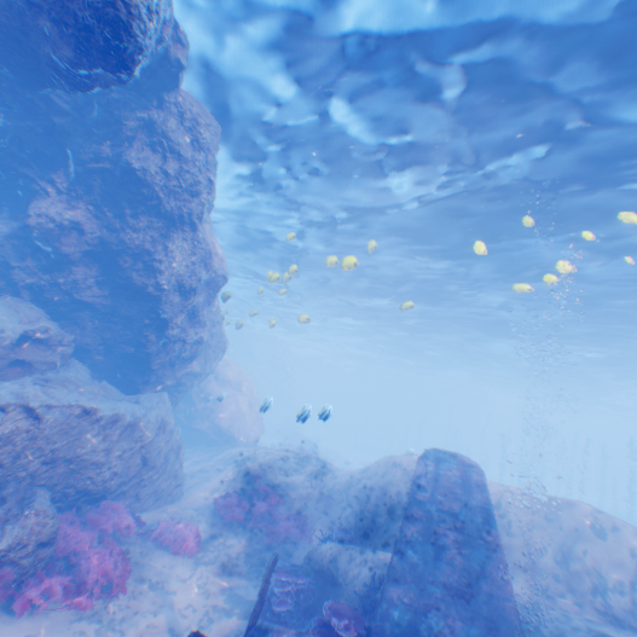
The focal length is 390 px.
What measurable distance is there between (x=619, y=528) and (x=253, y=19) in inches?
612

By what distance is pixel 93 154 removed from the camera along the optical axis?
10736 mm

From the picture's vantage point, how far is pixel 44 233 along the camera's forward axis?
422 inches

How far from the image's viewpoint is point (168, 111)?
35.8ft

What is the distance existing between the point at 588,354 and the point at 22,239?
3522 cm

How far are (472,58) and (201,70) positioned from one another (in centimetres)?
722

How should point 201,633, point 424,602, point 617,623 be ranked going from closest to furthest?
point 201,633 < point 424,602 < point 617,623

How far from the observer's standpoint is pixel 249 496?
14152 mm

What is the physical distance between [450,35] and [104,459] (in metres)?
13.1

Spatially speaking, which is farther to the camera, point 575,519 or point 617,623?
point 575,519

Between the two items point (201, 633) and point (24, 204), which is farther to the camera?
point (24, 204)

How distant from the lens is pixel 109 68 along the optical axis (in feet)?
23.2

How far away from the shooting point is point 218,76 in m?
11.1

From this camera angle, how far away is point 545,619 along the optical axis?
289 inches

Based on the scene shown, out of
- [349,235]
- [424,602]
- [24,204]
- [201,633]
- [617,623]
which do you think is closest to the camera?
[201,633]

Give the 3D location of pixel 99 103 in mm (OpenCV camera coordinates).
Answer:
(-5733, -5648, 10325)

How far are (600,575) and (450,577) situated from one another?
13.5 feet

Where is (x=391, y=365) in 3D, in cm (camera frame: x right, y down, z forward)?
(1086, 702, 5734)

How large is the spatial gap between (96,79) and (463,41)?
7.75 m

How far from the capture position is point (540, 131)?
34.2 feet

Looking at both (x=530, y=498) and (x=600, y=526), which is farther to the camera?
(x=530, y=498)

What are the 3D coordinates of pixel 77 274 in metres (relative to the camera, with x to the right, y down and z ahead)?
(-7.14, -1.29, 11.63)

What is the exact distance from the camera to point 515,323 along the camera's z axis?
86.2 ft
